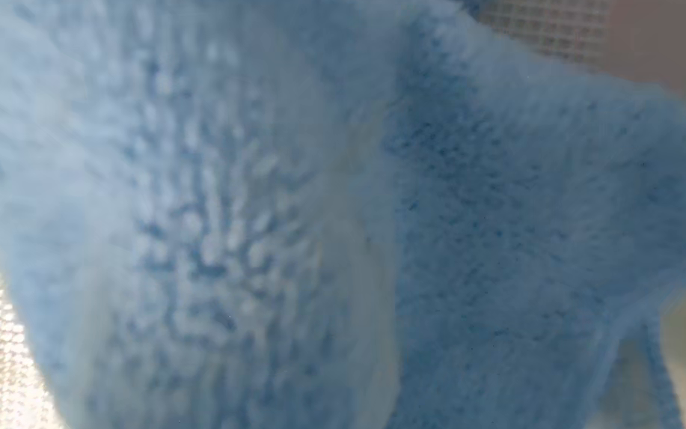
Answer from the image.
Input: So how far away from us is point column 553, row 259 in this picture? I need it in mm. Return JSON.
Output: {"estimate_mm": 102}
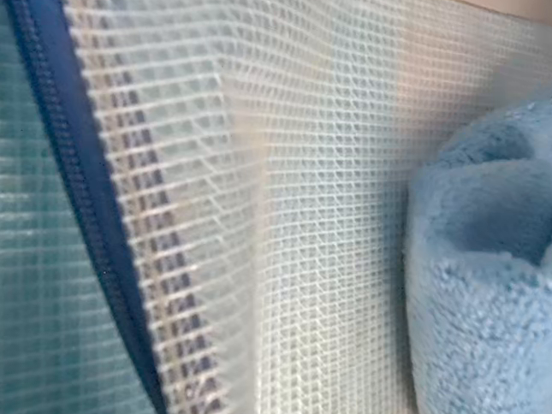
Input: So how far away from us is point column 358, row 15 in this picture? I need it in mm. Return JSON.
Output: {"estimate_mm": 149}
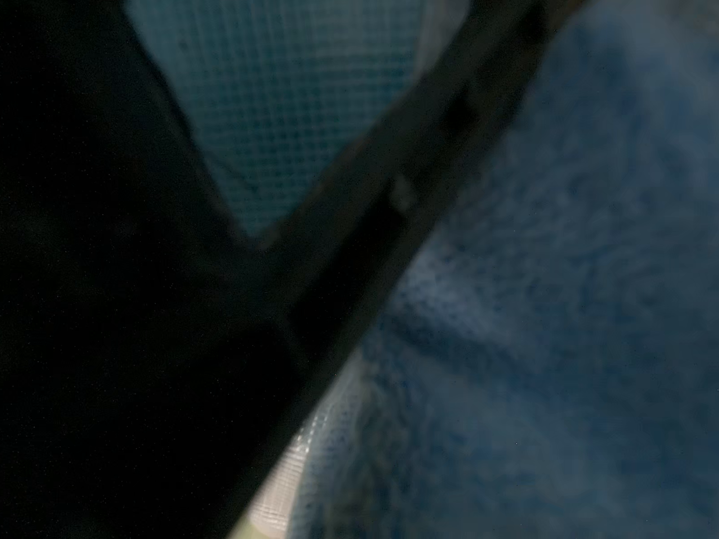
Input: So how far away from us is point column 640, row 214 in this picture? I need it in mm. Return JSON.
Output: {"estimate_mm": 64}
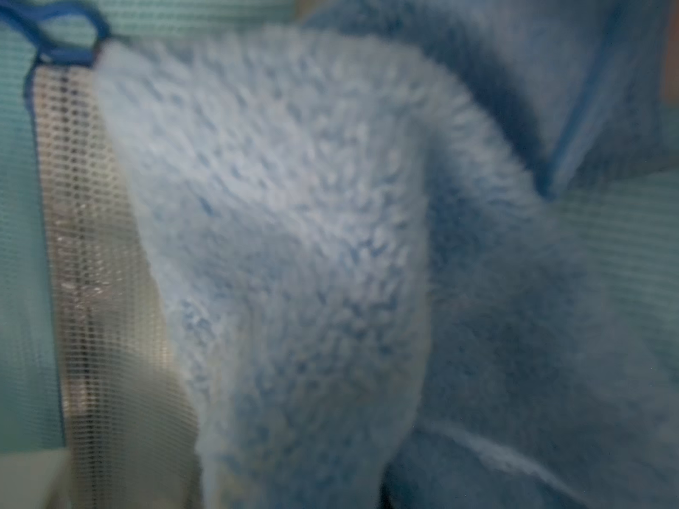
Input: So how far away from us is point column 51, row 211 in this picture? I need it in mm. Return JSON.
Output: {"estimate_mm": 105}
